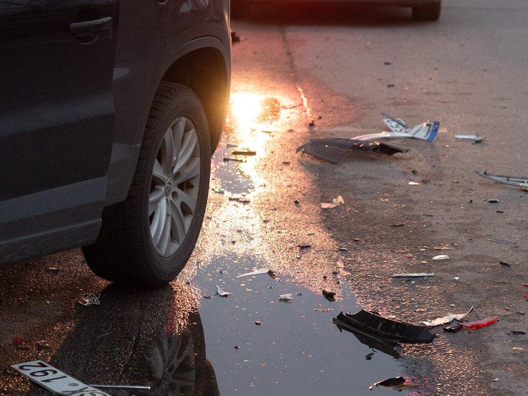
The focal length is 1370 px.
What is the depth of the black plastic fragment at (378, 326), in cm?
499.2
